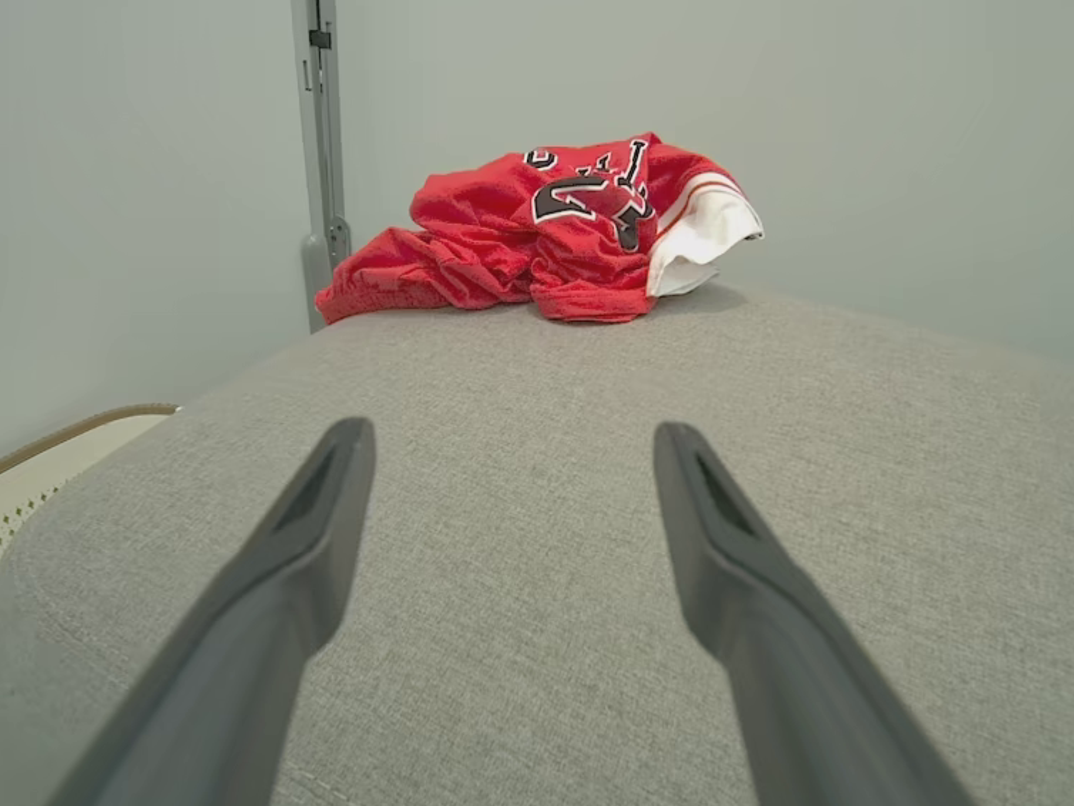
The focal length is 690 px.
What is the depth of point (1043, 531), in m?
0.294
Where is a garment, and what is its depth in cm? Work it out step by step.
Pixel: (584, 229)
Edge pixels: (339, 266), (754, 212)
Apparent size = sqrt((754 - 339)^2 + (266 - 212)^2) = 418 px
Real size: about 29.3 cm
Depth = focal length * real size / apparent size = 690 * 29.3 / 418 = 48.4 cm
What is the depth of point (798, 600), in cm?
7.5
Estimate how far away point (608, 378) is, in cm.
39.6
